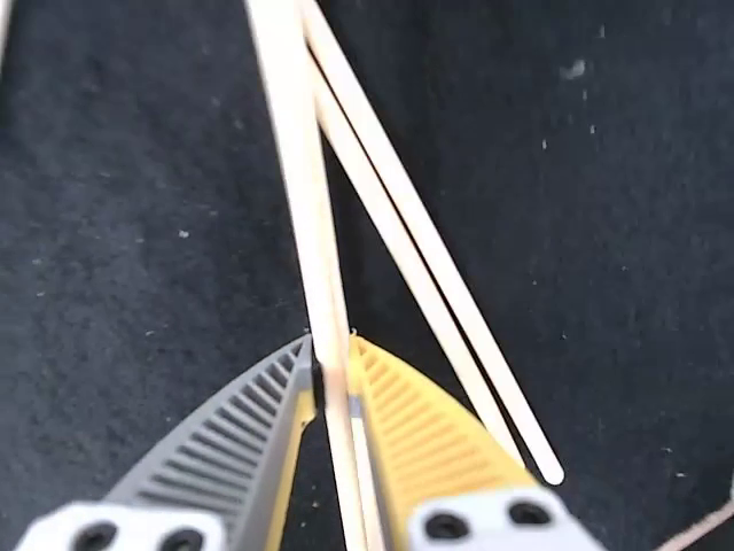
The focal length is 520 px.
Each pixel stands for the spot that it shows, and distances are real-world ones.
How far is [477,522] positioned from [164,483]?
0.155 ft

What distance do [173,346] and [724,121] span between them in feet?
0.468

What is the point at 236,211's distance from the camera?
12.5 centimetres

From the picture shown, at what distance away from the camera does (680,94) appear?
0.118m

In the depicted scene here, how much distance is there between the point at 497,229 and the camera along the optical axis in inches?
4.97

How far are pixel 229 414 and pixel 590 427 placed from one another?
0.321 feet

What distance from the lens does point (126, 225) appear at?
126 mm

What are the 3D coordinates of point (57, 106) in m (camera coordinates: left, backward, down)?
(0.067, -0.119, -0.037)

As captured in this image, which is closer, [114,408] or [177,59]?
[177,59]

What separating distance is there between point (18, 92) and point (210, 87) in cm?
4.3

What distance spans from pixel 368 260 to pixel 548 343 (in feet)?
0.168

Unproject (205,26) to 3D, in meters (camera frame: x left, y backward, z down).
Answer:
(0.033, -0.115, -0.053)

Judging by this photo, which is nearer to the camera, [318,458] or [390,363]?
[390,363]

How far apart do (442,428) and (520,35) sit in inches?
3.37

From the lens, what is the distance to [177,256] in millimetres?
128

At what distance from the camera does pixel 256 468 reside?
0.085 meters

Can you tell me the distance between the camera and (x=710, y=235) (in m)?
0.127

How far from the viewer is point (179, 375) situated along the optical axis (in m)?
0.136

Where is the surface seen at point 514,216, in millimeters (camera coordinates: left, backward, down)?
(-38, -126, -13)

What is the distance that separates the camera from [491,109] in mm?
119

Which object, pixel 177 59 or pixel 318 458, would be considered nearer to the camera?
pixel 177 59
